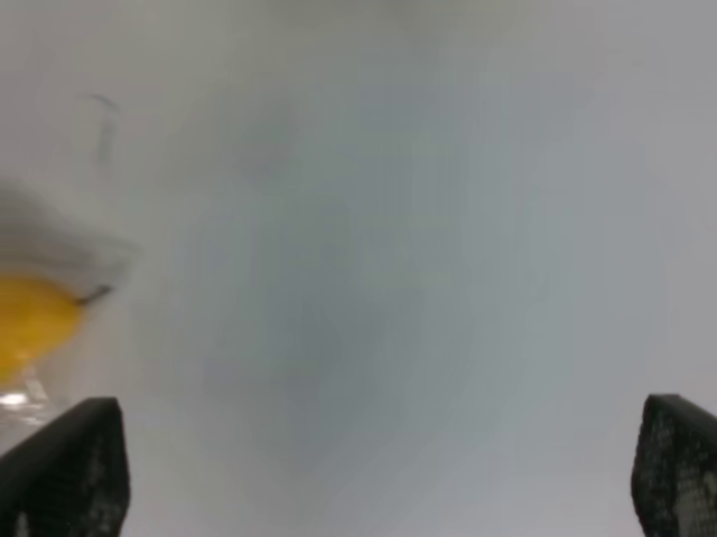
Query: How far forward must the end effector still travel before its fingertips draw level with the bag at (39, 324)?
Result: 8.8 inches.
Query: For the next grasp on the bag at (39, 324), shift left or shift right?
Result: Left.
